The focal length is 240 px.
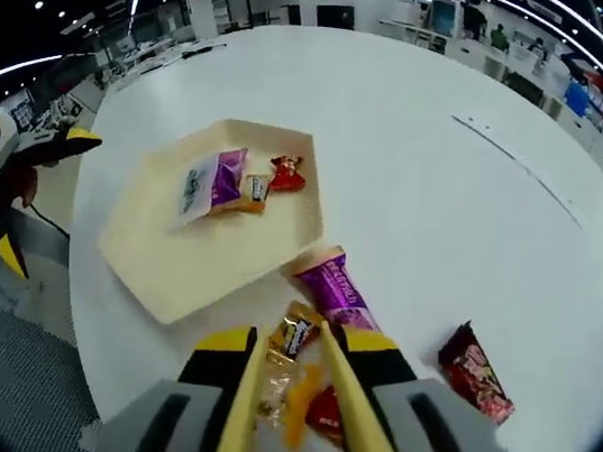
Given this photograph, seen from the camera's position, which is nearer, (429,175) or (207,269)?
(207,269)

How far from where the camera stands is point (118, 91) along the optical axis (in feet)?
2.203

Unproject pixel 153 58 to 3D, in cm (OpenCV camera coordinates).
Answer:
(-82.9, -94.3, 88.0)

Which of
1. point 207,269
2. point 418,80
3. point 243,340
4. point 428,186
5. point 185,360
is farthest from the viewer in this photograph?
point 418,80

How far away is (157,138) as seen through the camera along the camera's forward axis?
310mm

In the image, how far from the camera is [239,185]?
0.204m

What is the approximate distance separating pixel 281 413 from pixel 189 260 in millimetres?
133

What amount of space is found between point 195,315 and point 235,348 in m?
0.089

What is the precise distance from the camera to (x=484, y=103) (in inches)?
13.79

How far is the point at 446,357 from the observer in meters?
0.112

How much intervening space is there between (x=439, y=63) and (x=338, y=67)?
407mm

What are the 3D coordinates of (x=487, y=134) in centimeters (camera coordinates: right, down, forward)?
(30.1, -14.8, 27.2)

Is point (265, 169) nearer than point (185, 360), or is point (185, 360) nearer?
point (185, 360)

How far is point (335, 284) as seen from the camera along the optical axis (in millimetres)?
143

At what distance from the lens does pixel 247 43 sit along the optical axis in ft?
2.455

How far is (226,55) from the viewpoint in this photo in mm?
625

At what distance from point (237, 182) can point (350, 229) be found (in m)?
0.106

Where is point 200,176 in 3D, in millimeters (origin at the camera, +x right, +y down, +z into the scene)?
(-95, -47, 206)

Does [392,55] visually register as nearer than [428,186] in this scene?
No

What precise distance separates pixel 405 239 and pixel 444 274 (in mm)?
43

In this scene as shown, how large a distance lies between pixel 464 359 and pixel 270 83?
19.07 inches

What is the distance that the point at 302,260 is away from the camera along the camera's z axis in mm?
164

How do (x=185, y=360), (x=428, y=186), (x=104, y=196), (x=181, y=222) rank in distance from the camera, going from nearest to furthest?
1. (x=185, y=360)
2. (x=181, y=222)
3. (x=428, y=186)
4. (x=104, y=196)
